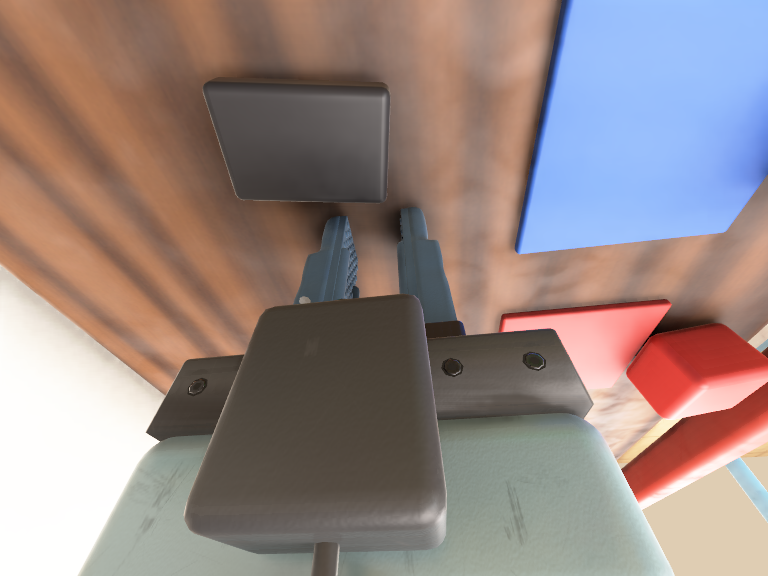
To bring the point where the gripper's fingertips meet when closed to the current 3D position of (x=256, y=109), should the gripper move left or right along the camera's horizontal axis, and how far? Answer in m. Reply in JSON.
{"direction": "left", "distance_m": 0.038}

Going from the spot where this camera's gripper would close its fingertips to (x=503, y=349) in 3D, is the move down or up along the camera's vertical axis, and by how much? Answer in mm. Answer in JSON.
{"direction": "down", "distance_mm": 41}

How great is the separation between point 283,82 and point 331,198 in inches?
1.55

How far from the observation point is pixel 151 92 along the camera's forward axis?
4.46 inches

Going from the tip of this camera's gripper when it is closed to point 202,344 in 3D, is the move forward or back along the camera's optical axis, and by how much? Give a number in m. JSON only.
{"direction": "forward", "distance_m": 0.062}

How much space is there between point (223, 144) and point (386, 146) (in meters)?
0.057

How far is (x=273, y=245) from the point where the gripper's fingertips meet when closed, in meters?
0.055

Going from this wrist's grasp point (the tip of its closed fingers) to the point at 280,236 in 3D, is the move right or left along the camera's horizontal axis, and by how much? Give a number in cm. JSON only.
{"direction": "left", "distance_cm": 5.0}

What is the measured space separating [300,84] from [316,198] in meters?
0.037

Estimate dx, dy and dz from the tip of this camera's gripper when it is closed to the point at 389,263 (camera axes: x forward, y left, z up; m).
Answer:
(0.012, -0.006, -0.013)

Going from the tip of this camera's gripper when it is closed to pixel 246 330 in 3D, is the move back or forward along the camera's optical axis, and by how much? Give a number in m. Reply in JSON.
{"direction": "forward", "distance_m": 0.051}

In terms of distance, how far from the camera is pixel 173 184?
137mm

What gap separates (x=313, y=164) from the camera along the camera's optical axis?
0.111 m

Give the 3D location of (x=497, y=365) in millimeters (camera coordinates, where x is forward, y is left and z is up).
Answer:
(67, -25, -17)

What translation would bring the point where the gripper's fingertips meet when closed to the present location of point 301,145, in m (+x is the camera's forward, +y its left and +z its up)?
(-0.050, 0.026, 0.023)

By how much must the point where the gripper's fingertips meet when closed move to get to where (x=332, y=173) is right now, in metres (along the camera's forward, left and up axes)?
(-0.043, 0.016, 0.016)

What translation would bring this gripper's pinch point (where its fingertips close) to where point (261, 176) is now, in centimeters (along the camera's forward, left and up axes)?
(-4.2, 4.2, 1.5)

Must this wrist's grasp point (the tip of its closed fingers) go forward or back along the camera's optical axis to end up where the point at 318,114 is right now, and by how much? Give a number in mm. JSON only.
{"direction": "back", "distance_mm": 56}

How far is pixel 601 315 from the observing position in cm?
18.9

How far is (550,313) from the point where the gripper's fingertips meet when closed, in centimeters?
12.0
